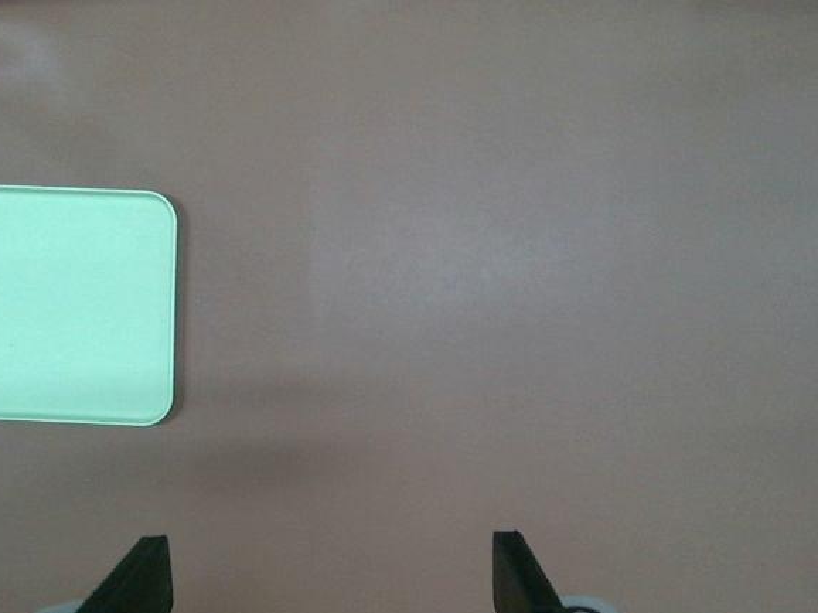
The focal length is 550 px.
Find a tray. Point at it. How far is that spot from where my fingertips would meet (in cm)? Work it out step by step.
Where the fingertips would meet: pixel (332, 541), depth ≈ 16.4 cm
Tray: pixel (45, 286), depth ≈ 62.0 cm
Forward = object depth - fingertip depth = 62.0 - 16.4 = 45.6 cm
Right of the fingertips ≈ -35.7 cm
Down from the fingertips ≈ -12.3 cm
Distance = sqrt(forward^2 + right^2 + down^2) = sqrt(45.6^2 + (-35.7)^2 + (-12.3)^2) = 59.2 cm
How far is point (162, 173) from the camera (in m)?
0.62
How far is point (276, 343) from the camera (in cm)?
62.7
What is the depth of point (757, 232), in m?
0.62
